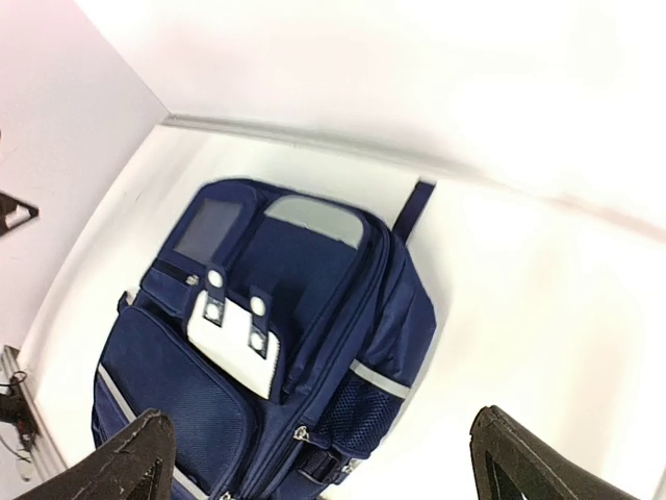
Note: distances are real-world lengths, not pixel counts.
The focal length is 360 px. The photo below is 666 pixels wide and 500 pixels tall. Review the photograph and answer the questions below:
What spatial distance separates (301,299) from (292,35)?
1.129ft

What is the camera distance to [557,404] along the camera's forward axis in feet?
0.95

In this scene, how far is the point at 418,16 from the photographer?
305 mm

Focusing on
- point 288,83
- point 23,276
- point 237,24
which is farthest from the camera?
point 23,276

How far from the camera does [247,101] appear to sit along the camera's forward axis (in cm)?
62.5

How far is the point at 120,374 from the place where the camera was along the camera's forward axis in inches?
13.59

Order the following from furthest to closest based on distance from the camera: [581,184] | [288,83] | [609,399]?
1. [288,83]
2. [581,184]
3. [609,399]

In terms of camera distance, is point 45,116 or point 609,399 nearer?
point 609,399

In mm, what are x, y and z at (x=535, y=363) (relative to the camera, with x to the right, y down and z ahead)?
(218, 117, 317)

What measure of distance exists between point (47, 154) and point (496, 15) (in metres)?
0.86

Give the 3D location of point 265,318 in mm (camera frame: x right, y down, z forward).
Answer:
(-49, 55, 290)

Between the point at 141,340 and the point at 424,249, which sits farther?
the point at 424,249

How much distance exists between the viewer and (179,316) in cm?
34.9

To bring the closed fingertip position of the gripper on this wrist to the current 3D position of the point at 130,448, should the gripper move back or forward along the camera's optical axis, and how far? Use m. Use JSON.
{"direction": "back", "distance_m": 0.026}

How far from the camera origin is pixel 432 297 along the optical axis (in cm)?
39.1

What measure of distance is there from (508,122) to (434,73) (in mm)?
104

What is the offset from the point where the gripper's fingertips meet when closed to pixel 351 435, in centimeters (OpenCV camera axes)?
(2.1, 12.0, 20.8)

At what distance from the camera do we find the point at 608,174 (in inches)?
12.98

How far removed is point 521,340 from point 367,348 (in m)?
0.17

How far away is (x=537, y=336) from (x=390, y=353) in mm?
163

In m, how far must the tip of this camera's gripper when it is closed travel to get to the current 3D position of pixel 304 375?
0.20

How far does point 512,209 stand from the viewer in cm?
40.4

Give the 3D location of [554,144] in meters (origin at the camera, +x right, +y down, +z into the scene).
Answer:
(0.268, -0.125, 0.350)

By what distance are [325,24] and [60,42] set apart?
626 millimetres

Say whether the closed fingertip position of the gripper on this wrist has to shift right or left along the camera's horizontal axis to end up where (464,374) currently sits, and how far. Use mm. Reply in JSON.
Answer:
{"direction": "right", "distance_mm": 143}

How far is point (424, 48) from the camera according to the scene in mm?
340
